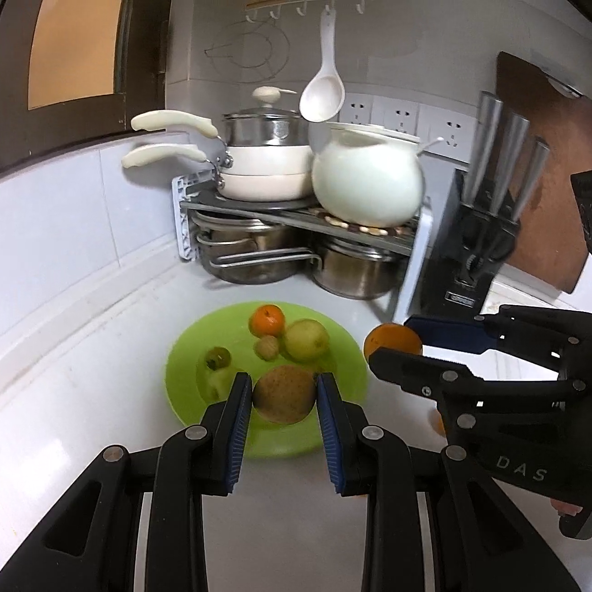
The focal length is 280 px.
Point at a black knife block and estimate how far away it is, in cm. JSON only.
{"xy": [475, 241], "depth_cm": 26.8}
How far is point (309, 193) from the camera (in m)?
0.408
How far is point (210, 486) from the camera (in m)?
0.064
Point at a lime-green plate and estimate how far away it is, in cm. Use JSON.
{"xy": [224, 327], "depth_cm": 35.2}
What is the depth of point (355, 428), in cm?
8.3
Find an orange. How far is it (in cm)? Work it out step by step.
Pixel: (267, 319)
Edge pixels: (249, 321), (284, 321)
Size in pixels = 284 - 249 = 35 px
True size ≈ 4.3 cm
Depth = focal length · true size / size in pixels = 280 · 4.3 / 35 = 34.4 cm
